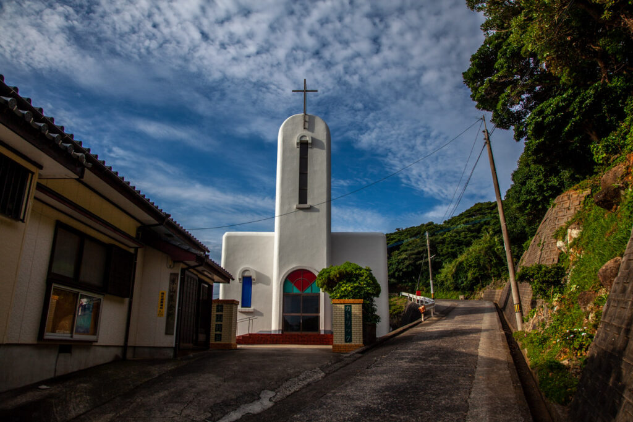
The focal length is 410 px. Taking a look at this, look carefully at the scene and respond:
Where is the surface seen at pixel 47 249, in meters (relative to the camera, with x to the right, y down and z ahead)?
(-4.54, 0.65, 6.99)

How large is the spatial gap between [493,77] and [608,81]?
19.3ft

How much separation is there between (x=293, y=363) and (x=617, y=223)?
327 inches

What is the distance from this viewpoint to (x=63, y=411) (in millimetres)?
5539

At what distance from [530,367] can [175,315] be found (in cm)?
823

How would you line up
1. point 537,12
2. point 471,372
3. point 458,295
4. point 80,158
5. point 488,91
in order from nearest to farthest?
point 80,158 → point 471,372 → point 537,12 → point 488,91 → point 458,295

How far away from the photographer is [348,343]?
12.5m

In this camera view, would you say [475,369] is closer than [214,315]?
Yes

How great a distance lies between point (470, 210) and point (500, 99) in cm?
4022

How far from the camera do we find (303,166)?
2098cm

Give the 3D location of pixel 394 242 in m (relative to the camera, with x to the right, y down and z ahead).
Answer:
(10.48, 4.22, 55.91)

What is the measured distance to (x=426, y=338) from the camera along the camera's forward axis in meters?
13.8

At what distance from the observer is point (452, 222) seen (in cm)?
5403

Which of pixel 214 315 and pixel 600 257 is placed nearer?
pixel 600 257

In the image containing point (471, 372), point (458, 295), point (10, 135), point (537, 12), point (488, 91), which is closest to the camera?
point (10, 135)

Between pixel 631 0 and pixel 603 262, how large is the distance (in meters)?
6.75

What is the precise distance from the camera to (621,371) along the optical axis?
440cm

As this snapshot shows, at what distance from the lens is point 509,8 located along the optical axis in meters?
14.7

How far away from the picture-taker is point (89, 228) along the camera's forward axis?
8.23 metres

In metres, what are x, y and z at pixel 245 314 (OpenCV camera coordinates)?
(-3.39, 4.89, 19.67)

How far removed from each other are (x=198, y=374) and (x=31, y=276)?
3.57 m

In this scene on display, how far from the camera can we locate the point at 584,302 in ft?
28.5

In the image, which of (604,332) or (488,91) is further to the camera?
(488,91)
